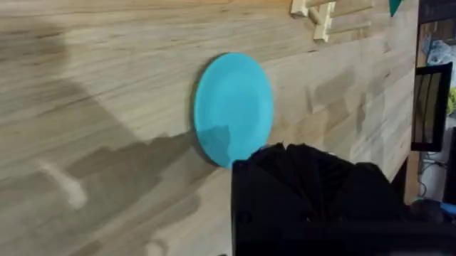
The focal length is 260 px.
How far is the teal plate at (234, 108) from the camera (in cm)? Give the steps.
Actual span ≈ 11.2 cm
Edge pixels: (231, 52), (231, 166)
Apparent span = 166 − 52 = 114 px
Depth = focal length × actual span / apparent span = 260 × 11.2 / 114 = 25.5 cm
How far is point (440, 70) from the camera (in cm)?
126.0
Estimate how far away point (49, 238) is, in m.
0.159
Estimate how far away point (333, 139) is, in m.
0.457
